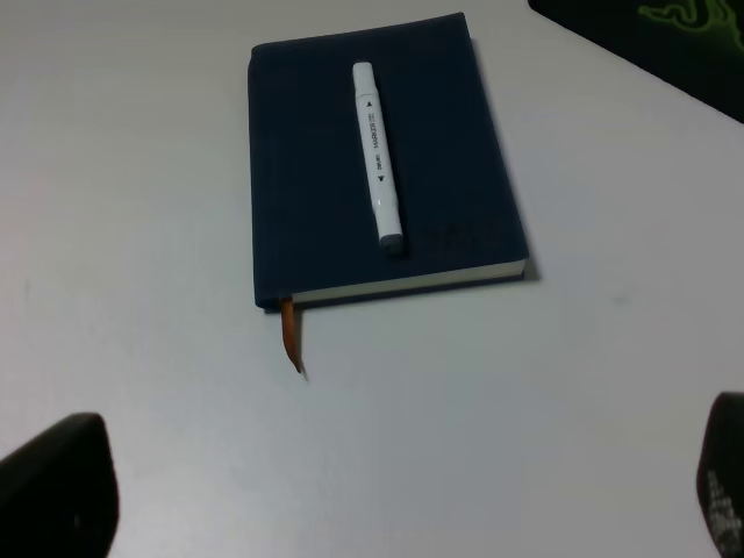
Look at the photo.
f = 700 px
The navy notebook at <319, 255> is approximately 0.15 metres in width.
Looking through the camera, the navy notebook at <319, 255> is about 0.40 metres away.
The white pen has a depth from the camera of 0.42 metres.
